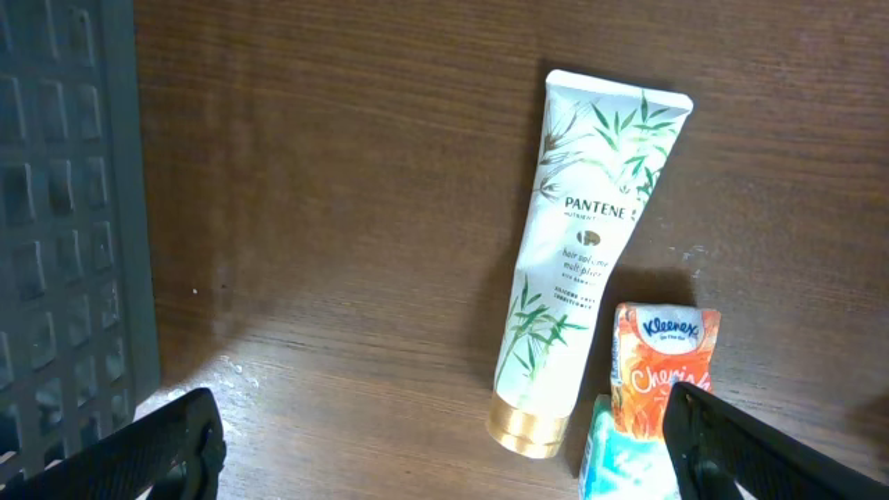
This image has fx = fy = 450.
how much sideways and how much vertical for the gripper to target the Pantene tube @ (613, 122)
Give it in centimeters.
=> 8.7 centimetres to the right and 2.9 centimetres up, roughly.
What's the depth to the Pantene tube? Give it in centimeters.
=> The Pantene tube sits about 23.4 centimetres away.
